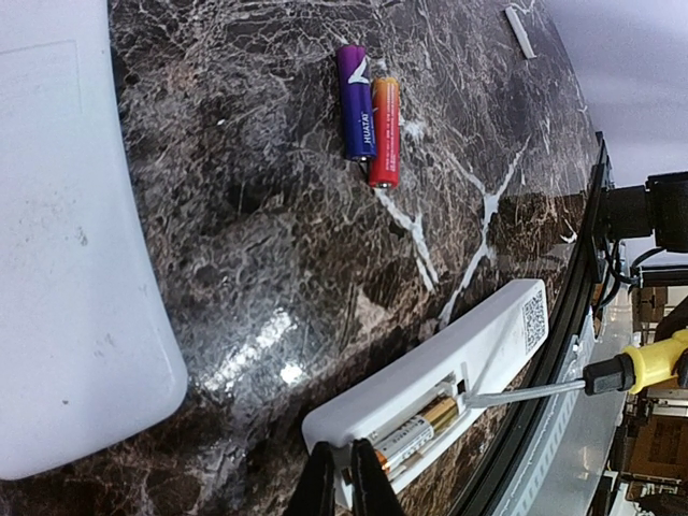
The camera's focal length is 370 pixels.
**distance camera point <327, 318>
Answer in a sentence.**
The distance from the camera to point <327, 318> is 11.4cm.

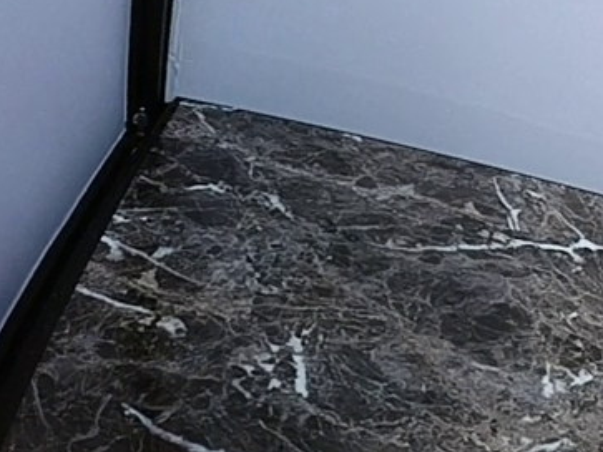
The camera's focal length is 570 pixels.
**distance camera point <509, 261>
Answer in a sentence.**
The distance from the camera to point <509, 261> is 39.2cm.

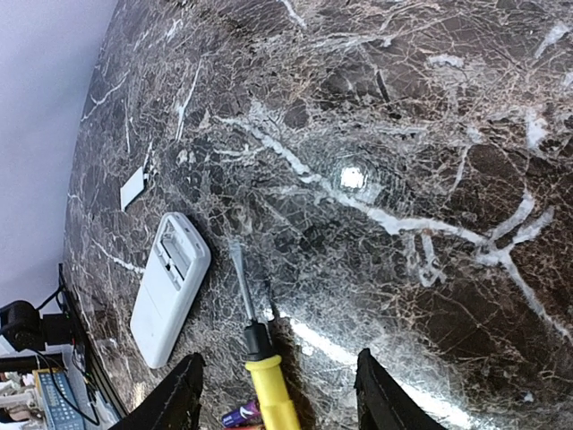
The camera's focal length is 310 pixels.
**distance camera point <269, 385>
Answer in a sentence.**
The distance from the camera to point <269, 385> is 14.1cm.

